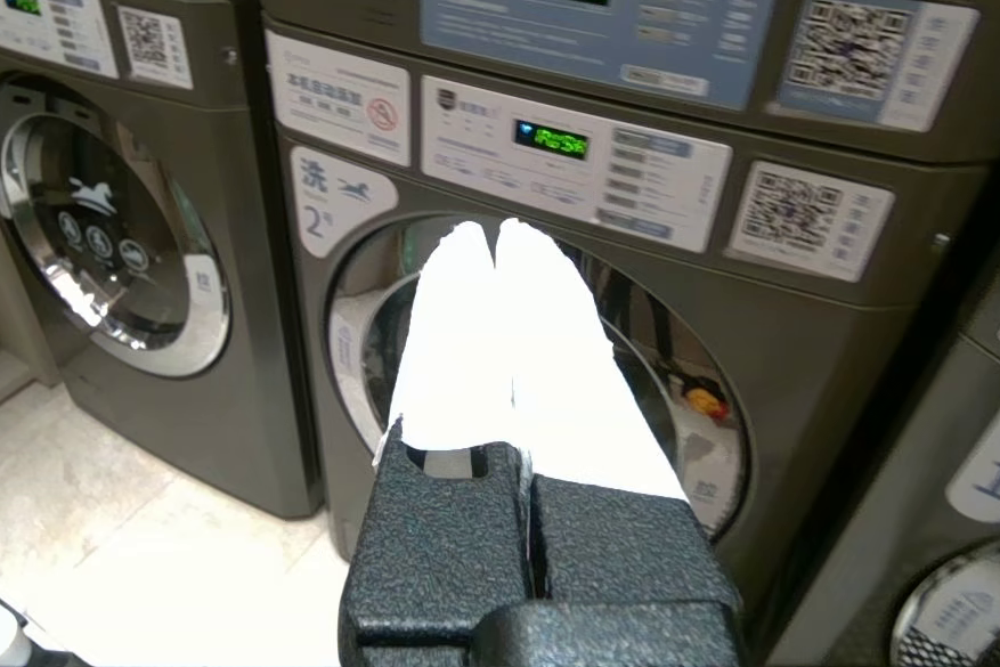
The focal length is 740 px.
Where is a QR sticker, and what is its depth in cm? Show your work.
Position in the image: (852, 32)
Edge pixels: (840, 94), (857, 3)
Size in pixels = sqrt((857 - 840)^2 + (94 - 3)^2) = 93 px
Physical size ≈ 6.2 cm
Depth = focal length * physical size / size in pixels = 740 * 6.2 / 93 = 49.3 cm
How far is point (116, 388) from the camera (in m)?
1.465
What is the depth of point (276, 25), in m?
0.761
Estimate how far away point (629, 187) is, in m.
0.645
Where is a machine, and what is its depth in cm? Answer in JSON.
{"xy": [91, 72], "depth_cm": 95.6}
